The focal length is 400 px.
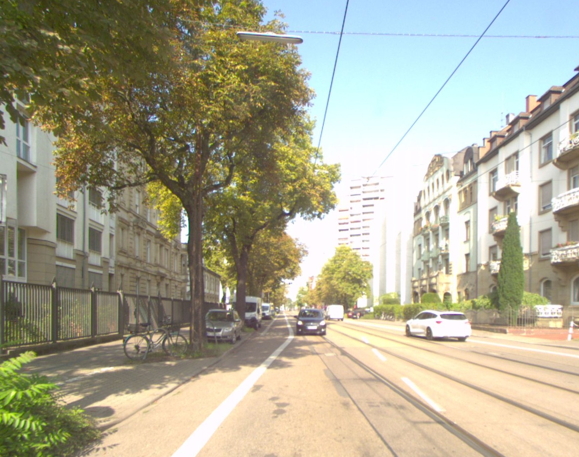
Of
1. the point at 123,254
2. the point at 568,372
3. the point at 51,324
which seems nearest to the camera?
the point at 568,372

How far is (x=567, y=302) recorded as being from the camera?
24452 millimetres

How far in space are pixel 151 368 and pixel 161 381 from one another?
67.5 inches

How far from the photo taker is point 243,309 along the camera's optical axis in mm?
25050

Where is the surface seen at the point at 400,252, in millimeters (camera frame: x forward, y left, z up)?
(71883, -20486, -4474)

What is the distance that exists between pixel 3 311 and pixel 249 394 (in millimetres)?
7181

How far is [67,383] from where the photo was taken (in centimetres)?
821

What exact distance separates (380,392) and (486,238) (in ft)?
114

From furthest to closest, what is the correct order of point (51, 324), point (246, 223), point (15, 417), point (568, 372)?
point (246, 223) > point (51, 324) > point (568, 372) > point (15, 417)

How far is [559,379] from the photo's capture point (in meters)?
7.97

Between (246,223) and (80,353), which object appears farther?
(246,223)

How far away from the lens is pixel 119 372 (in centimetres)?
963

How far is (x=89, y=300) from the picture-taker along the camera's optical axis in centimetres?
1473

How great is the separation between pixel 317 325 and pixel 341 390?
14.0 m

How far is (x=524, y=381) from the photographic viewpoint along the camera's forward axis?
7773 mm

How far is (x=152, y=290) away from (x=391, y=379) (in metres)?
34.9

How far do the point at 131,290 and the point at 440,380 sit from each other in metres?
30.4

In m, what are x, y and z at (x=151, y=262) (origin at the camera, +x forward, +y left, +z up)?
(39.11, 13.12, -3.51)

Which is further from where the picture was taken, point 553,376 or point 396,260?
point 396,260

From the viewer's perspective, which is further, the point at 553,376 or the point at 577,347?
the point at 577,347

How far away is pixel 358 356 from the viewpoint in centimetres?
1234

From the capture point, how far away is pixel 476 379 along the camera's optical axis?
810cm

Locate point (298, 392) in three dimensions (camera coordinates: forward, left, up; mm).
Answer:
(7118, -163, -3122)
